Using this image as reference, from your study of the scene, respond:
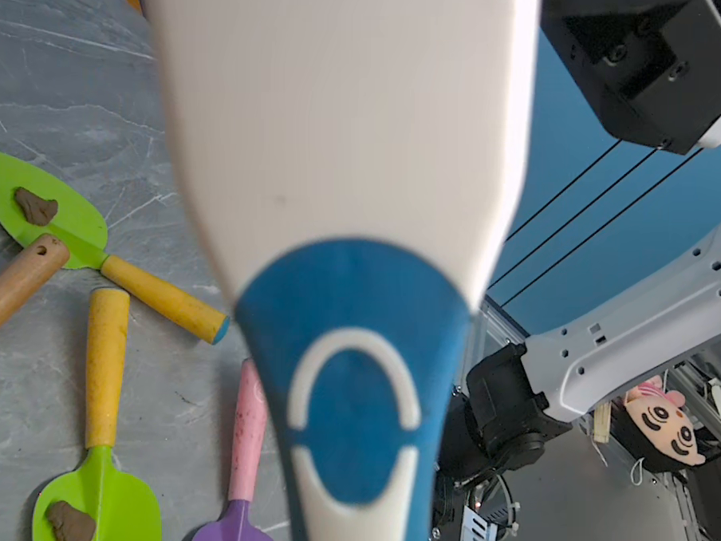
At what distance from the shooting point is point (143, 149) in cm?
53.4

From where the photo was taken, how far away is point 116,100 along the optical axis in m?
0.55

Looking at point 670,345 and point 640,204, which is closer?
point 670,345

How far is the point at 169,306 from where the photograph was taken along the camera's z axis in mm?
421

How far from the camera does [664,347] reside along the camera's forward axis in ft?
1.28

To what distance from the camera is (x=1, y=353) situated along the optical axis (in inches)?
13.53

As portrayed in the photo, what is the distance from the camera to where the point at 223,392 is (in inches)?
16.95

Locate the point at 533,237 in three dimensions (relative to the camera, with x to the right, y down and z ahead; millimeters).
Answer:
(241, -41, 746)

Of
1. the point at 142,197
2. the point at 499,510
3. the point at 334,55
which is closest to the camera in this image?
the point at 334,55

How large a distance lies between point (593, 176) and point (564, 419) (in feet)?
1.20

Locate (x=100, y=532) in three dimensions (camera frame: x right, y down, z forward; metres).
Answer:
(-0.155, 0.147, 0.314)

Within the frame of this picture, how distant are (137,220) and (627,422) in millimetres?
768

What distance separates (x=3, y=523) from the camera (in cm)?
29.1

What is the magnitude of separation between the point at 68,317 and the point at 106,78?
0.28 metres

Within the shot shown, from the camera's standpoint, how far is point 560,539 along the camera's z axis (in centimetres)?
60.0

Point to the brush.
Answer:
[345,85]

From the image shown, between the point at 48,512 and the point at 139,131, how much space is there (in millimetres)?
357

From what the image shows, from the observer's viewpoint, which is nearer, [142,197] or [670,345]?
[670,345]
